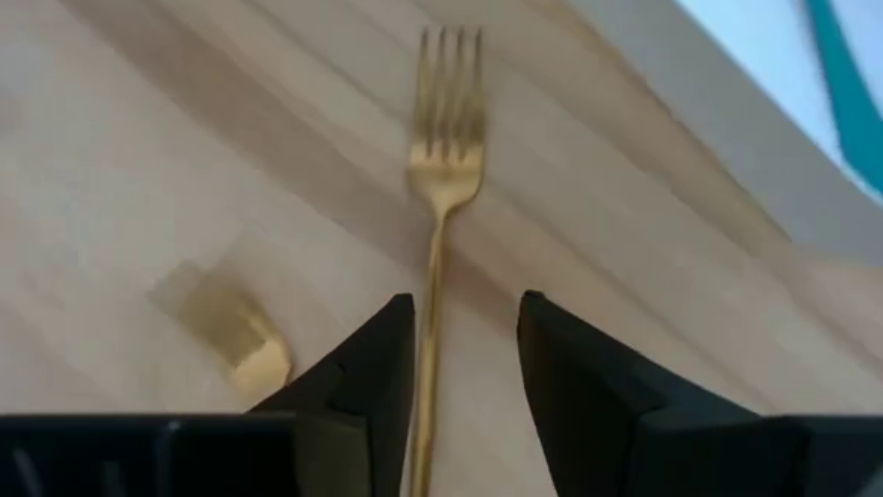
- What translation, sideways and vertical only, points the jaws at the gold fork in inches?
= 0.1 left; 1.4 up
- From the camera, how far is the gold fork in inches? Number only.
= 7.1
